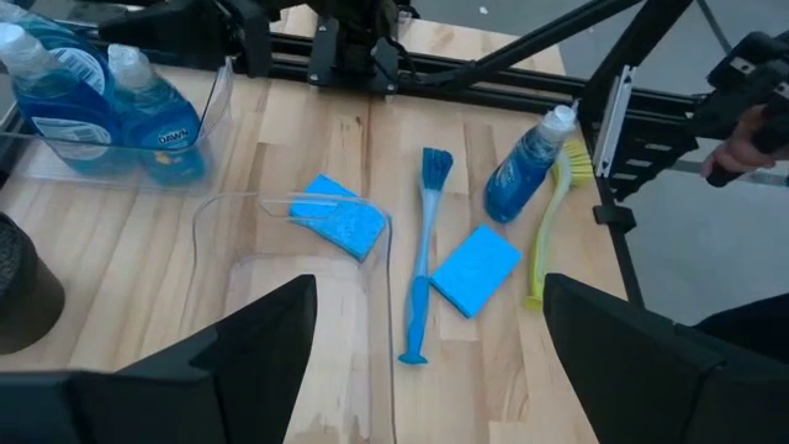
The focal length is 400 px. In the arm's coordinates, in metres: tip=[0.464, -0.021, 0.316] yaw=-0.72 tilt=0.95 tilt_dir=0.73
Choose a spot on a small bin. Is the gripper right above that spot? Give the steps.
Small bin: at (255, 246)
Going straight down, the gripper lands at: (356, 433)
Offset right in the picture ≈ -0.123 m
Offset up in the picture ≈ 0.182 m
Picture right, in the arm's axes = (cos(yaw), sin(yaw)) = (cos(-0.72), sin(-0.72)) = (0.752, -0.659)
Picture up, in the arm's axes = (-sin(yaw), cos(yaw)) = (0.659, 0.752)
Move = offset right × picture right + offset up × picture up = -0.123 × (0.752, -0.659) + 0.182 × (0.659, 0.752) = (0.027, 0.218) m
New position = tip + move = (0.464, -0.021) + (0.027, 0.218) = (0.491, 0.197) m
Length of the move = √(0.027² + 0.218²) = 0.220 m
Lined up (within 0.02 m)? 0.220 ≥ 0.02, so no
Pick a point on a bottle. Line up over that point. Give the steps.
Bottle: at (515, 179)
Going straight down, the gripper lands at: (356, 433)
Offset right in the picture ≈ 0.159 m
Offset up in the picture ≈ 0.249 m
Picture right, in the arm's axes = (cos(yaw), sin(yaw)) = (cos(-0.72), sin(-0.72)) = (0.752, -0.659)
Picture up, in the arm's axes = (-sin(yaw), cos(yaw)) = (0.659, 0.752)
Move = offset right × picture right + offset up × picture up = 0.159 × (0.752, -0.659) + 0.249 × (0.659, 0.752) = (0.284, 0.082) m
New position = tip + move = (0.464, -0.021) + (0.284, 0.082) = (0.748, 0.061) m
Length of the move = √(0.284² + 0.082²) = 0.296 m
Lined up before the move (within 0.02 m)? 0.296 ≥ 0.02, so no
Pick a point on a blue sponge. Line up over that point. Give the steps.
Blue sponge: at (477, 265)
Going straight down, the gripper lands at: (356, 433)
Offset right in the picture ≈ 0.128 m
Offset up in the picture ≈ 0.173 m
Picture right, in the arm's axes = (cos(yaw), sin(yaw)) = (cos(-0.72), sin(-0.72)) = (0.752, -0.659)
Picture up, in the arm's axes = (-sin(yaw), cos(yaw)) = (0.659, 0.752)
Move = offset right × picture right + offset up × picture up = 0.128 × (0.752, -0.659) + 0.173 × (0.659, 0.752) = (0.210, 0.046) m
New position = tip + move = (0.464, -0.021) + (0.210, 0.046) = (0.674, 0.025) m
Length of the move = √(0.210² + 0.046²) = 0.215 m
Lined up before the move (within 0.02 m)? 0.215 ≥ 0.02, so no
